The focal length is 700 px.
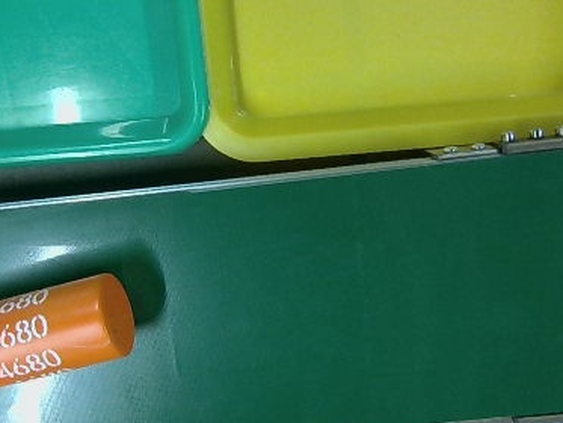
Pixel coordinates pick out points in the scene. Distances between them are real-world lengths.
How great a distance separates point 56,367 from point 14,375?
23 millimetres

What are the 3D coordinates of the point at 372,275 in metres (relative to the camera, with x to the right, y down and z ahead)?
(0.050, 0.036, 0.384)

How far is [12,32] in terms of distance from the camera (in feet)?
1.408

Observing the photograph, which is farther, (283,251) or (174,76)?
(174,76)

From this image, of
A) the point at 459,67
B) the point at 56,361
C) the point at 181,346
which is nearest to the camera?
the point at 56,361

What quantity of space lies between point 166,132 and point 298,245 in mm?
106

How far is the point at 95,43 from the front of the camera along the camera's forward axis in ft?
1.404

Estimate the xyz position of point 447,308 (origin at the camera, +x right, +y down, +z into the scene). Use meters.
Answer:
(0.093, 0.054, 0.385)

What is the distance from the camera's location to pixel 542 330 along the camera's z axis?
1.263 feet

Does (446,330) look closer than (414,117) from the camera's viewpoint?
Yes

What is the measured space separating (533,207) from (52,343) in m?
0.266

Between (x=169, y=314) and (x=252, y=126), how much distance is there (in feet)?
0.401

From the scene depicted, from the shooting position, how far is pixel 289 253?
0.383 m

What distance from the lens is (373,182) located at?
374mm

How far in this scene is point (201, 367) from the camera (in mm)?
399

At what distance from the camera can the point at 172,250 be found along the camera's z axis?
15.22 inches

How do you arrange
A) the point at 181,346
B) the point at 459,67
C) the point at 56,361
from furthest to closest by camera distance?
the point at 459,67 → the point at 181,346 → the point at 56,361

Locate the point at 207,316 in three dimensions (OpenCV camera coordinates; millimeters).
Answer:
(-42, 59, 393)

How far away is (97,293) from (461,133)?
22.2 cm

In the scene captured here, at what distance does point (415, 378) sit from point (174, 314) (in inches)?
5.59

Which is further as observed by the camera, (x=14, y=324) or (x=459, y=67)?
(x=459, y=67)

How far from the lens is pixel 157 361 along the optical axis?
39.9 centimetres

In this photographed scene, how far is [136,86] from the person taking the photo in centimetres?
43.1
